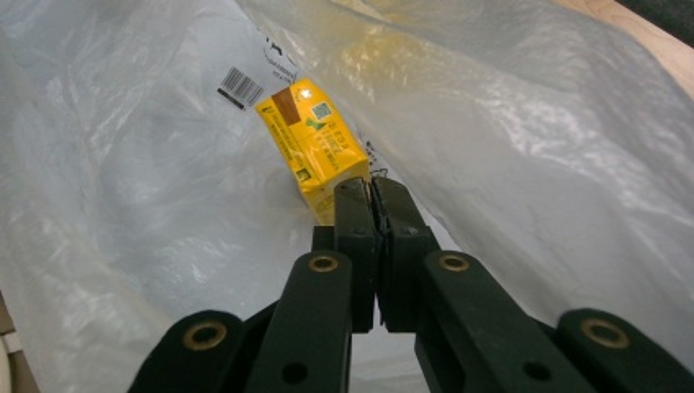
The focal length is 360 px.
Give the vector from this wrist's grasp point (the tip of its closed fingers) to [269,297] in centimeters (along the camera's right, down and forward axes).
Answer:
(-6.8, 7.1, 16.0)

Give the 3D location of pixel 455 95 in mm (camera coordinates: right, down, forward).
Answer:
(99, -91, 322)

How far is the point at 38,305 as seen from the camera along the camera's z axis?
0.286 m

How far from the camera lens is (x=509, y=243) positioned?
0.905 feet

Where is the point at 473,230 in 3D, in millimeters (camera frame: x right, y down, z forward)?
(101, 27, 282)

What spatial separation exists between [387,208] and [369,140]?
0.220 m

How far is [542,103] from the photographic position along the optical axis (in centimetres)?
31.0

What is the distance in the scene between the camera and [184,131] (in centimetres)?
32.8

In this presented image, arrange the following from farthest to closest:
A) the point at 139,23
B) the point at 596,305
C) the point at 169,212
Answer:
the point at 139,23
the point at 169,212
the point at 596,305

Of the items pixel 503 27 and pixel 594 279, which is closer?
pixel 594 279

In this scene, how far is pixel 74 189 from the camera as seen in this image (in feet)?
1.041

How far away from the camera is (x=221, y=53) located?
0.354 metres

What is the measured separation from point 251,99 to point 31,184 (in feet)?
0.700

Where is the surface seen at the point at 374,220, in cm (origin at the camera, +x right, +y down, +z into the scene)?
(0.7, 0.6, 9.4)

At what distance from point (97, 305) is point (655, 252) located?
1.434 feet

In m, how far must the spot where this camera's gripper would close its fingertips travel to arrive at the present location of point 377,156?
0.193

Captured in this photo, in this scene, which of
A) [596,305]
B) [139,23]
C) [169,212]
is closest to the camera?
[596,305]

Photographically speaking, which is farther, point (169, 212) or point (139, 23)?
point (139, 23)

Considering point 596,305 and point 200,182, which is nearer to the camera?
point 596,305

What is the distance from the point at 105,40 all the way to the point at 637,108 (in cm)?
51.2

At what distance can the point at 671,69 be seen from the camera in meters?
0.326

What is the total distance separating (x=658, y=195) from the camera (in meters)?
0.281

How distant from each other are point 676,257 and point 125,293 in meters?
0.426

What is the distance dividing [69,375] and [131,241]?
10.6cm

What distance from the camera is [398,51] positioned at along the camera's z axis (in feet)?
1.109

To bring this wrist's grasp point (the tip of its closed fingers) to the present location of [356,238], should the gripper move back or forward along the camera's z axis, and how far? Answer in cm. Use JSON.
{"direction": "back", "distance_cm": 3.2}

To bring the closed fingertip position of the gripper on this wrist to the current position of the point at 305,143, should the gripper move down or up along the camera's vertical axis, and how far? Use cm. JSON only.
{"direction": "up", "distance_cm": 3.6}
